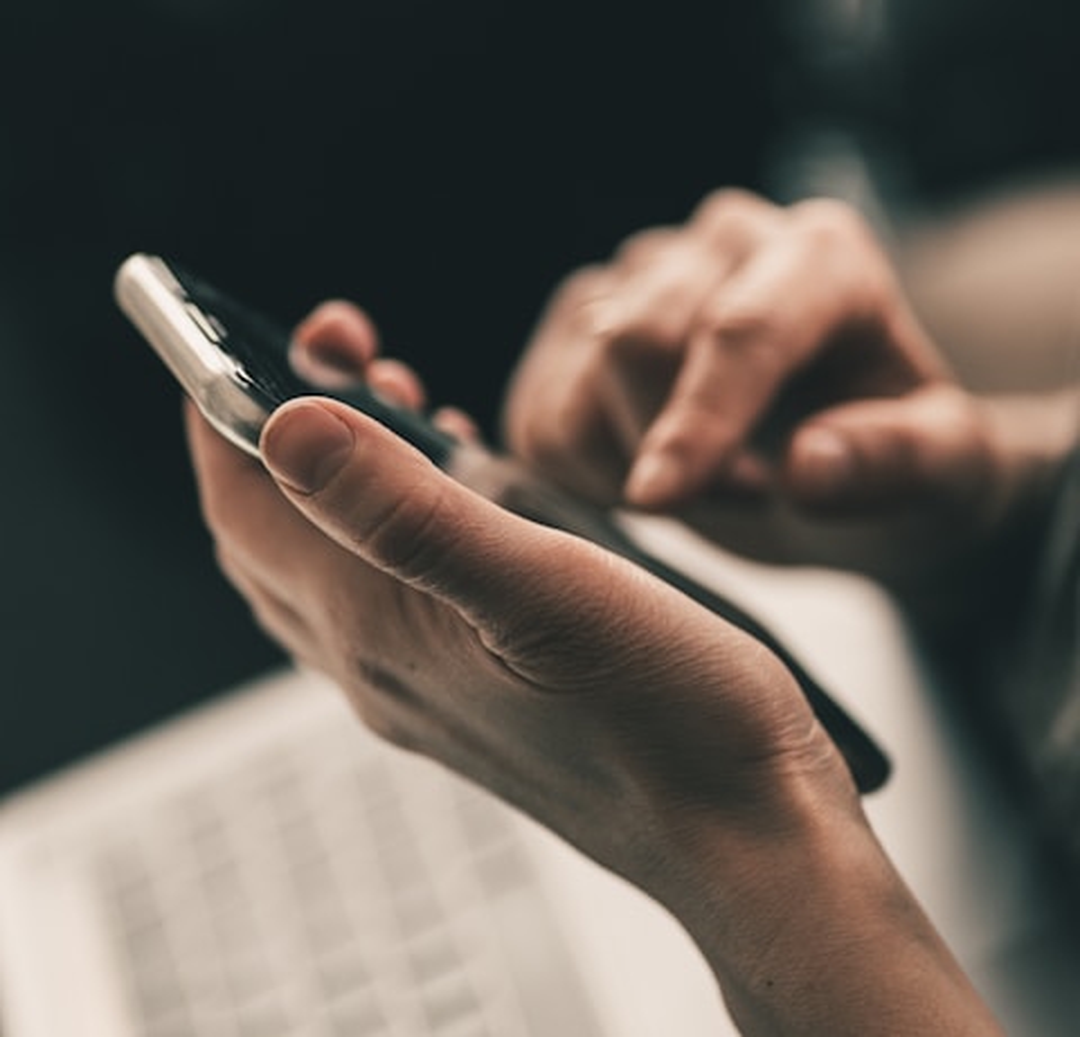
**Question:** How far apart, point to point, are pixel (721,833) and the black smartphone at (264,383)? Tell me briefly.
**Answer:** About 96 mm.

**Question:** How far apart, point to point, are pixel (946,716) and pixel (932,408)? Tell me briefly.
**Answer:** About 67 mm.

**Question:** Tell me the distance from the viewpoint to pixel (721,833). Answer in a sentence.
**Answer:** I'd say 298 mm.

